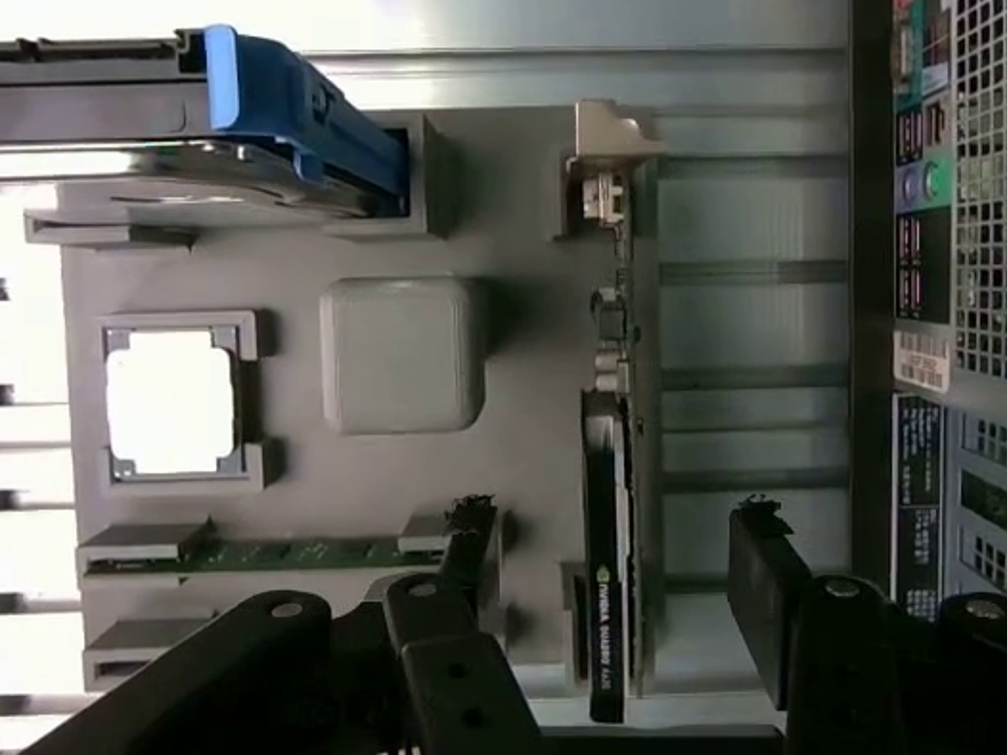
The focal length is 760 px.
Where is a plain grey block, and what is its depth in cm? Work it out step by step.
Position in the image: (402, 342)
Edge pixels: (322, 356), (483, 356)
Size in pixels = 483 - 322 = 161 px
True size ~ 2.9 cm
Depth = focal length * true size / size in pixels = 760 * 2.9 / 161 = 13.7 cm
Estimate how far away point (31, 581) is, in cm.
28.6
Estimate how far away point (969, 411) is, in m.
0.221
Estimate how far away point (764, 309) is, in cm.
28.4
